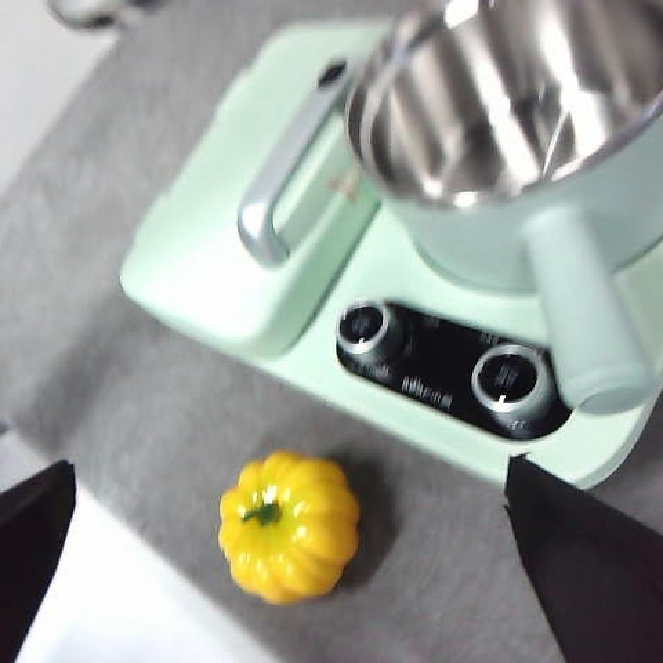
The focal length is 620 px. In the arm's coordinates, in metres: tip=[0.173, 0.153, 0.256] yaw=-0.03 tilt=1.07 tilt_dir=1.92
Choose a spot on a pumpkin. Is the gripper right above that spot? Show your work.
Pumpkin: at (289, 525)
Spot straight below the gripper: (577, 634)
Offset right in the image ≈ -0.122 m
Offset up in the image ≈ 0.053 m
Image right, in the arm's axes = (cos(yaw), sin(yaw)) = (cos(-0.03), sin(-0.03)) = (1.000, -0.030)
Image up, in the arm's axes = (-sin(yaw), cos(yaw)) = (0.030, 1.000)
Move = offset right * image right + offset up * image up = -0.122 * (1.000, -0.030) + 0.053 * (0.030, 1.000) = (-0.120, 0.057) m
Target = tip + move = (0.173, 0.153) + (-0.120, 0.057) = (0.053, 0.210) m
Distance to move = sqrt((-0.120)^2 + 0.057^2) = 0.133 m
Lined up (within 0.02 m)? 0.133 >= 0.02, so no
